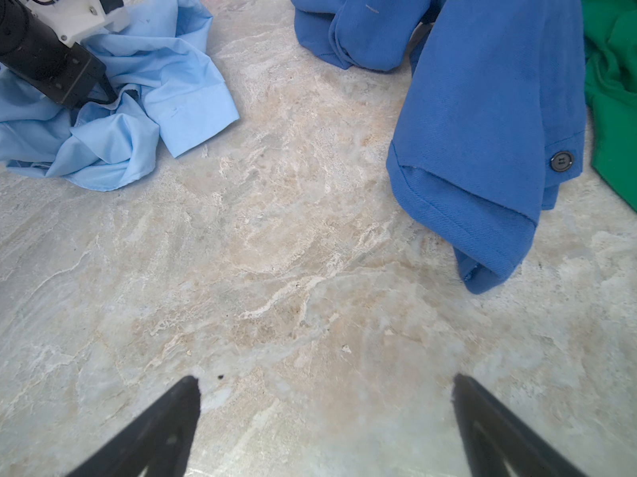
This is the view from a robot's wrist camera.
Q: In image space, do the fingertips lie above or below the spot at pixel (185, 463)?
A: above
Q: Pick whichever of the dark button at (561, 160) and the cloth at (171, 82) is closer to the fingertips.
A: the dark button
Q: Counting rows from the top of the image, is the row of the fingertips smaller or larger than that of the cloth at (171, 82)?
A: larger
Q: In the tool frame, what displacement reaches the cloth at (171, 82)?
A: left: 0.215 m, then up: 0.098 m, then forward: 0.357 m
